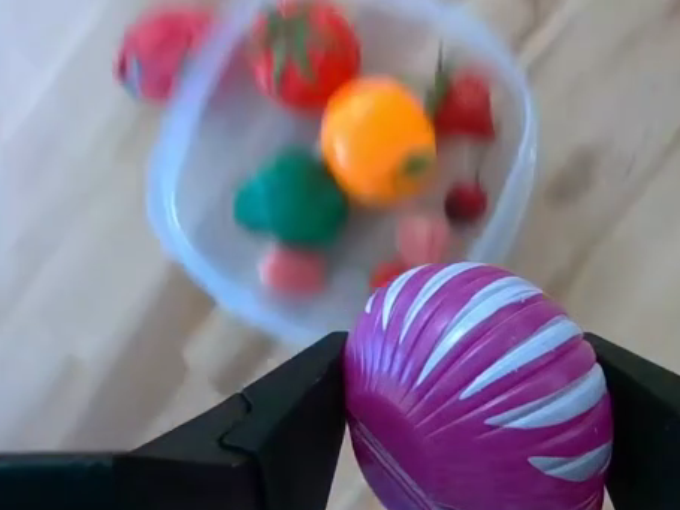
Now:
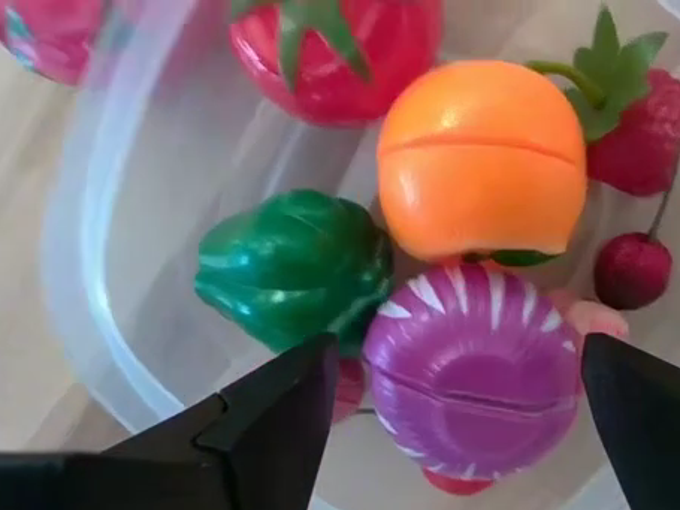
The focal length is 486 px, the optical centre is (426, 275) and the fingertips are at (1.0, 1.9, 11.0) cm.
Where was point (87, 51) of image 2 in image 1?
[171, 79]
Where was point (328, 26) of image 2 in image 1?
[299, 56]
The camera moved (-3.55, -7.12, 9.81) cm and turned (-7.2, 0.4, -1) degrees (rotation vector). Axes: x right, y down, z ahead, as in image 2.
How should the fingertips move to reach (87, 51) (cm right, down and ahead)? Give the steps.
Same point in image 1: (171, 79)
Lens distortion: small
With the camera's turn undone = (171, 79) rotated by (7.2, -0.4, 1) degrees = (155, -2)
Disparity in x = 155 − 87 = 68 px
Pixels from centre = 155 − 426 = -271 px
Depth = (focal length × move right − pixels from centre × move ahead) / disparity = (486 × (-3.55) − (-271) × 9.81) / 68 = (-1725.3 − (-2658.51)) / 68 = 933.21 / 68 = 13.7 cm
Right of the camera ≈ -9.7 cm
Down from the camera ≈ -6.4 cm
Offset = (right, down, depth) − fingertips = (-9.7, -6.4, 13.7) − (1.0, 1.9, 11.0) = (-10.7, -8.3, 2.7) cm
Is that point where the fingertips would close? no
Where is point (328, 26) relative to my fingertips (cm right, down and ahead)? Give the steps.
Same point in image 1: (299, 56)
Lens distortion: small
With the camera's turn undone = (299, 56) rotated by (7.2, -0.4, 1) degrees = (291, -25)
Disparity in y = -25 − 26 = -51 px
Pixels from centre = -25 − 275 = -300 px
Depth = (focal length × move down − pixels from centre × move ahead) / disparity = (486 × (-7.12) − (-300) × 9.81) / (-51) = (-3460.32 − (-2943)) / (-51) = -517.32 / (-51) = 10.1 cm
Right of the camera = (x − centre x) × depth / focal length = (328 − 426) × 10.1 / 486 = -2.0 cm
Down from the camera = (y − centre y) × depth / focal length = (26 − 275) × 10.1 / 486 = -5.2 cm
Offset = (right, down, depth) − fingertips = (-2.0, -5.2, 10.1) − (1.0, 1.9, 11.0) = (-3.0, -7.1, -0.9) cm
Is that point where the fingertips would close? no
